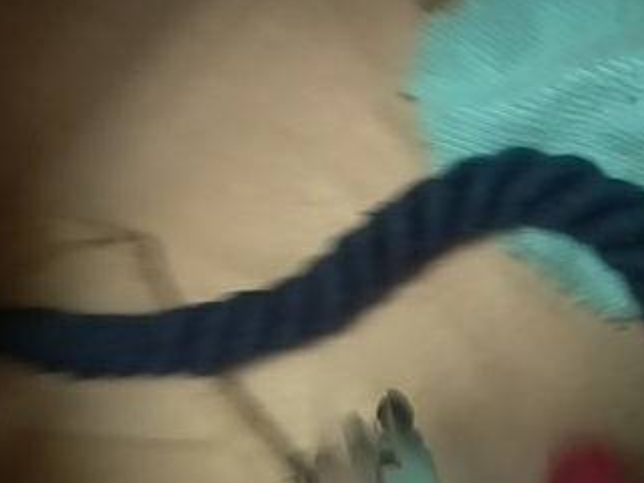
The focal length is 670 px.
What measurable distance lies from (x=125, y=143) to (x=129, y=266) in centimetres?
3.3

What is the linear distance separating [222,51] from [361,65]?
3.7cm

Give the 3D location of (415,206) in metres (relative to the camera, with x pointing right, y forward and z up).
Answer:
(0.021, 0.153, 0.008)

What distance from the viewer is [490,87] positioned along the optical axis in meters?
0.161

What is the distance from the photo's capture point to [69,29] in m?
0.175

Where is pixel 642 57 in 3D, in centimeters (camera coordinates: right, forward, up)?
(6.7, 13.8, 3.9)

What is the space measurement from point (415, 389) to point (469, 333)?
0.020 meters

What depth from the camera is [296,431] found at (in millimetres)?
167

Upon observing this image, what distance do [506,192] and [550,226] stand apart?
1.3cm

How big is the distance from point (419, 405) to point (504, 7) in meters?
0.098

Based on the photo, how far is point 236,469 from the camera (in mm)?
169

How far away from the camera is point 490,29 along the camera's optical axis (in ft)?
0.523

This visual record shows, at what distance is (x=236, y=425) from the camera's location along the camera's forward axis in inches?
6.69

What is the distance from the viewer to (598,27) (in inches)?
6.06

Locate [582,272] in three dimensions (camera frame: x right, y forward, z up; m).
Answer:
(0.060, 0.149, -0.007)

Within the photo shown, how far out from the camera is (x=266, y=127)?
0.177 m

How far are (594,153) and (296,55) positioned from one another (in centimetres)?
7.8

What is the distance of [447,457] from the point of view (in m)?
0.159
